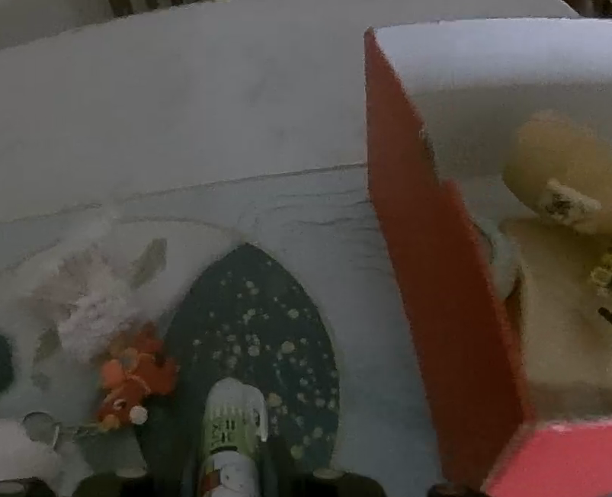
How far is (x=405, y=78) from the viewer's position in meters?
0.29

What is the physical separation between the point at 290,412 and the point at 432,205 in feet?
0.38

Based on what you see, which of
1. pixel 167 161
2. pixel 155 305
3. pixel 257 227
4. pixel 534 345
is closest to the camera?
pixel 534 345

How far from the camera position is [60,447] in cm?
24.7

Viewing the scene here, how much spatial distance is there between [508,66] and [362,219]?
0.12 metres

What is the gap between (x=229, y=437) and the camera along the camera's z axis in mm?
137

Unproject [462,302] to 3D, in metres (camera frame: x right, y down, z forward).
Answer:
(0.053, 0.017, 0.188)

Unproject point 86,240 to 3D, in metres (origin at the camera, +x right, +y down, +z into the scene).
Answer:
(-0.137, -0.007, 0.339)

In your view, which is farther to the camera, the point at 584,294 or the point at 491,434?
the point at 584,294

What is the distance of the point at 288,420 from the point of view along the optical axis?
0.826 ft

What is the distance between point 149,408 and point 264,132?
214 millimetres

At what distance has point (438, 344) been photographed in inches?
8.85

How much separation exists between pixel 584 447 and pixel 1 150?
46.0cm

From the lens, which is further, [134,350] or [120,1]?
[120,1]

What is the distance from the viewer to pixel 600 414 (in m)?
0.22

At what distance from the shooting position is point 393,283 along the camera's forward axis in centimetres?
30.0

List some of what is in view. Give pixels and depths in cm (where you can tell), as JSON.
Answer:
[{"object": "slim cylindrical tube", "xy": [232, 482]}, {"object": "open rectangular cardboard box", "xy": [434, 269], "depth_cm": 22.0}]

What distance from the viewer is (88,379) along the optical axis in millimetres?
272
